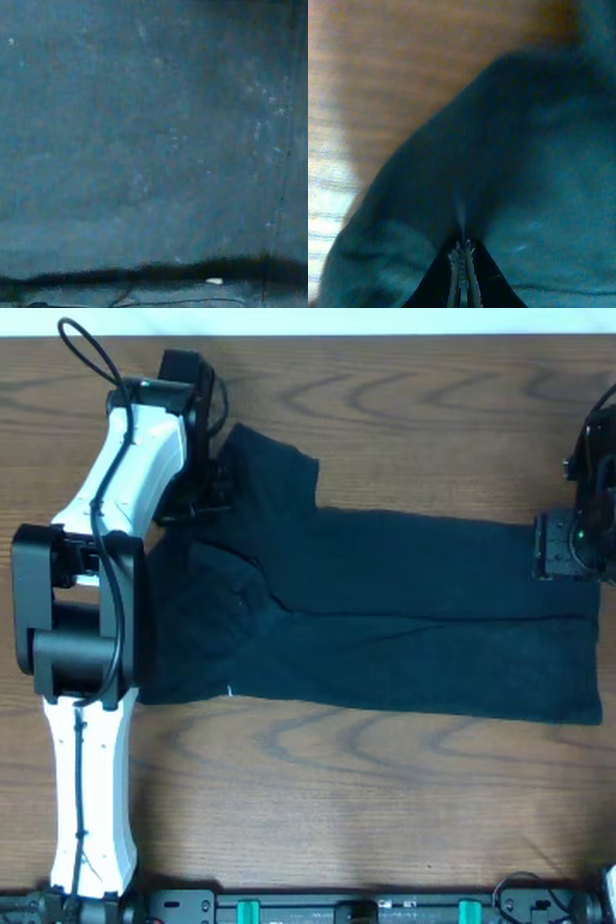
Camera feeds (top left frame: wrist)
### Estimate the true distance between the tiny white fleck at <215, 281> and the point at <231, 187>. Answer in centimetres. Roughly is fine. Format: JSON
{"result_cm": 5}

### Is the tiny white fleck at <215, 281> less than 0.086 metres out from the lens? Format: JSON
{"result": false}

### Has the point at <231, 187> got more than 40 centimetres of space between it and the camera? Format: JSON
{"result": false}

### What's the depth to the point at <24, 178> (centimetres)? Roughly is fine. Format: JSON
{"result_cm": 21}

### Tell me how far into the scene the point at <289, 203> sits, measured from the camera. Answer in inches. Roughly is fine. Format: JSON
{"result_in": 8}

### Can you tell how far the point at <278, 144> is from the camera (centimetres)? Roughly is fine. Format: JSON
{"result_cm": 19}

